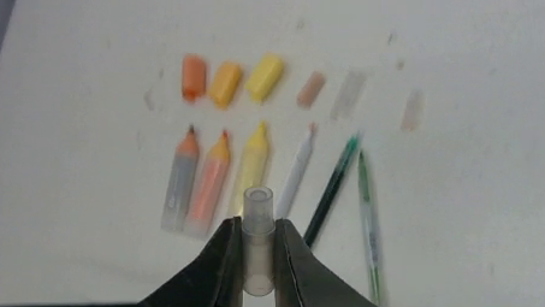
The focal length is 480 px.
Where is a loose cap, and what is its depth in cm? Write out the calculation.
Position in the image: (225, 82)
Edges: (216, 106), (233, 63)
Apparent size = sqrt((233 - 216)**2 + (106 - 63)**2) = 46 px
Real size ~ 4.4 cm
Distance = focal length * real size / apparent size = 480 * 4.4 / 46 = 45.9 cm
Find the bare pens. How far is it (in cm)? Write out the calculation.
Position in the image: (211, 178)
Edges: (193, 235), (227, 132)
Apparent size = sqrt((227 - 193)**2 + (235 - 132)**2) = 108 px
Real size ~ 10.0 cm
Distance = focal length * real size / apparent size = 480 * 10.0 / 108 = 44.4 cm
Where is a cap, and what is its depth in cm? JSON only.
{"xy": [259, 210], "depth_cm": 13.8}
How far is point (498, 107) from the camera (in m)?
0.351
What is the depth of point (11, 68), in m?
0.646
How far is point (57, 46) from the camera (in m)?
0.612
